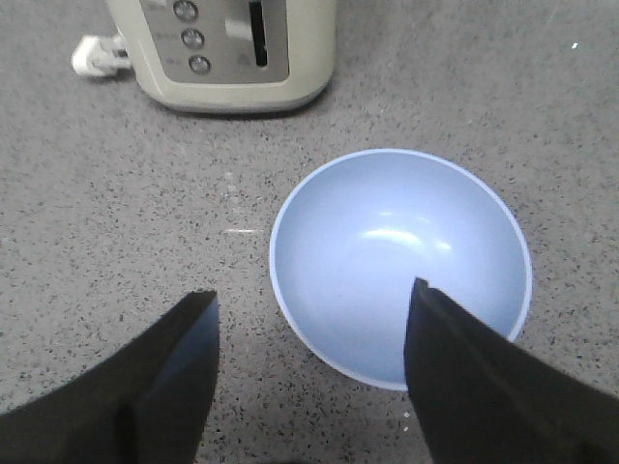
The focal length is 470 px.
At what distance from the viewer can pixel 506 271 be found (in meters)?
0.255

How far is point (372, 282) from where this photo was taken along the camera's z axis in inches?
11.63

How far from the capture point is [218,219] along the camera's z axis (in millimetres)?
321

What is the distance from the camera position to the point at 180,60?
0.307 m

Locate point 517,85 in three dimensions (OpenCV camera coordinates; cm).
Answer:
(16.6, -10.0, 38.2)

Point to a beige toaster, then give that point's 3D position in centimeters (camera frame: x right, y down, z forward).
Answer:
(227, 49), at (-5.2, -10.1, 30.0)

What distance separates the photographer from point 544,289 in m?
0.296

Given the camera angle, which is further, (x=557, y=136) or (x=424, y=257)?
(x=557, y=136)

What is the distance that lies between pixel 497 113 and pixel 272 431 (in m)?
0.277

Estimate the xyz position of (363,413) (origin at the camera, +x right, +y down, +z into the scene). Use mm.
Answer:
(29, 111, 260)

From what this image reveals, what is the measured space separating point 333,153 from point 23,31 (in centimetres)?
30.0

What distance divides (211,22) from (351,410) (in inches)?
9.28

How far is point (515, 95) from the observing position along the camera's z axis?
377 millimetres

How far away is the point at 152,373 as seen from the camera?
0.253ft

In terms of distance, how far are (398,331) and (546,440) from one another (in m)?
0.221

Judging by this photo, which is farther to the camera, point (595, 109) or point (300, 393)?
point (595, 109)

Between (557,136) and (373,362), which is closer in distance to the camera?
(373,362)

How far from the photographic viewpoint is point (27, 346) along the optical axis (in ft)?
0.915
